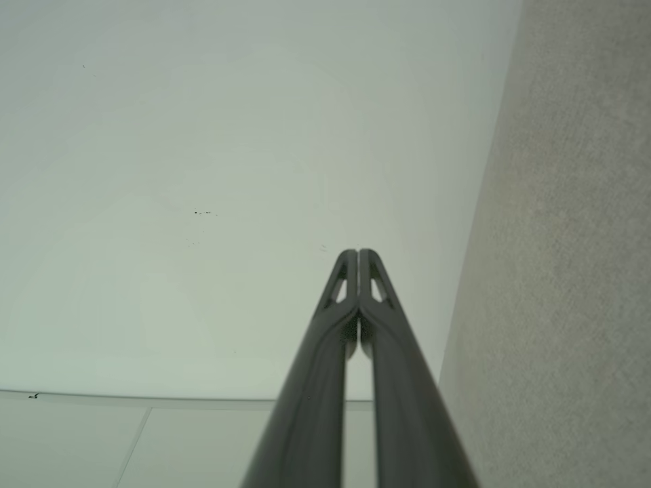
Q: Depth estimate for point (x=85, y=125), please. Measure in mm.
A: 633 millimeters
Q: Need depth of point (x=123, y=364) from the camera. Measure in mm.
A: 974 millimeters
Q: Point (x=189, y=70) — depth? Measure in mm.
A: 559 millimeters
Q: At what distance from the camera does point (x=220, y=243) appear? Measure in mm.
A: 759 millimeters
